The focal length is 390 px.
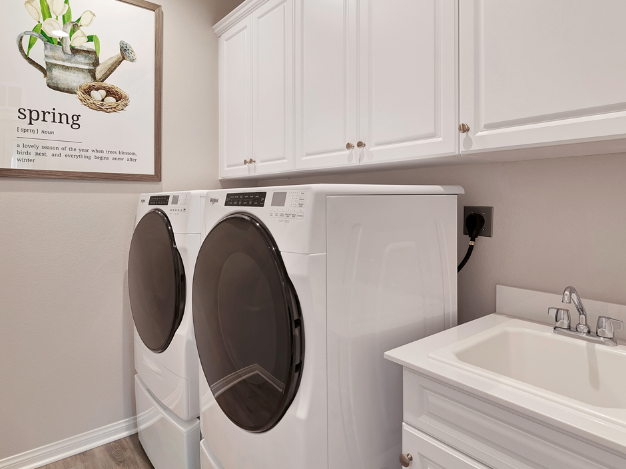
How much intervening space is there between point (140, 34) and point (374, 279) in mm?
1948

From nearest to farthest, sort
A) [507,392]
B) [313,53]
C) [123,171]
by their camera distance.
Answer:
[507,392] → [313,53] → [123,171]

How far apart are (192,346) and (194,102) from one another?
1.51 m

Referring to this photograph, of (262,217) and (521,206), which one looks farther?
(521,206)

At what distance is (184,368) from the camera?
1570 mm

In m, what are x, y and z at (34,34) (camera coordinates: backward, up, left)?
(-1.83, 0.98, 1.35)

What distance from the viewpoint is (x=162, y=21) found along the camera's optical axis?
2212mm

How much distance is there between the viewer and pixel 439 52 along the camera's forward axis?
1.24m

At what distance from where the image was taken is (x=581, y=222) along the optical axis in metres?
1.32

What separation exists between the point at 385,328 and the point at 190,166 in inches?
65.7

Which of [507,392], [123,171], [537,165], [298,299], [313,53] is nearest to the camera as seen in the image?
[507,392]

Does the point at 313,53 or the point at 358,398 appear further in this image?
the point at 313,53

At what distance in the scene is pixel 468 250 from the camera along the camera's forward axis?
1583mm

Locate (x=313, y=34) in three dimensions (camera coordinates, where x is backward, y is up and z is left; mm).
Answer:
(-1686, 873, 0)

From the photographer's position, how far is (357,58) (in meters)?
1.50

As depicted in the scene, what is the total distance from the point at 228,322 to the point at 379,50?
1.09m

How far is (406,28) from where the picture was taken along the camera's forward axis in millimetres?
1324

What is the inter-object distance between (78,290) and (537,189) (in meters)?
2.17

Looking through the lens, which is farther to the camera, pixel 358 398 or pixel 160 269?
pixel 160 269

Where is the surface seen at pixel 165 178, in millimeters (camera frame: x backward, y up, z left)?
(-2286, 332, 877)

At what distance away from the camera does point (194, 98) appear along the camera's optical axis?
237 centimetres

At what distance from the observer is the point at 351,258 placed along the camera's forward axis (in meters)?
1.11

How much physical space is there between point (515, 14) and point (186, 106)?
1.84 meters
